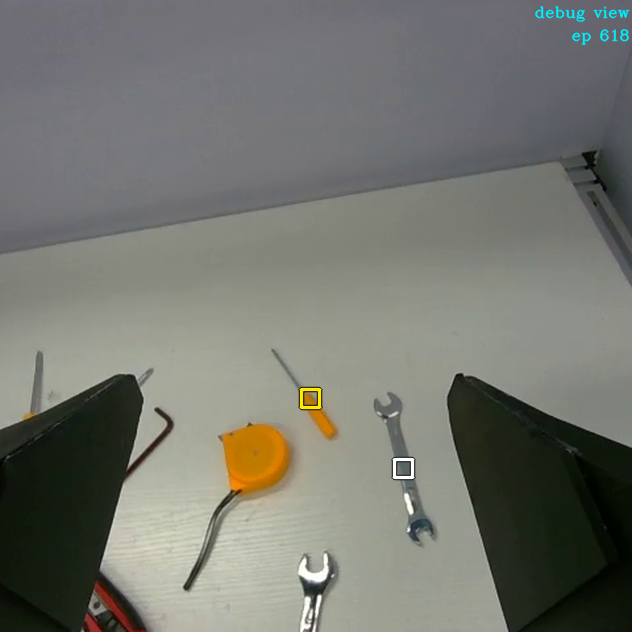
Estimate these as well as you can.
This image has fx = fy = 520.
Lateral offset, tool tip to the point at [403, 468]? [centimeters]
It's 10 cm right.
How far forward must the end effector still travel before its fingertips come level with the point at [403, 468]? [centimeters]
11 cm forward.
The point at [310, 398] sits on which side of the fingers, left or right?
For the point at [310, 398], it's right.
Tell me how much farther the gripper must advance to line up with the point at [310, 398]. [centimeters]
The point at [310, 398] is 18 cm ahead.
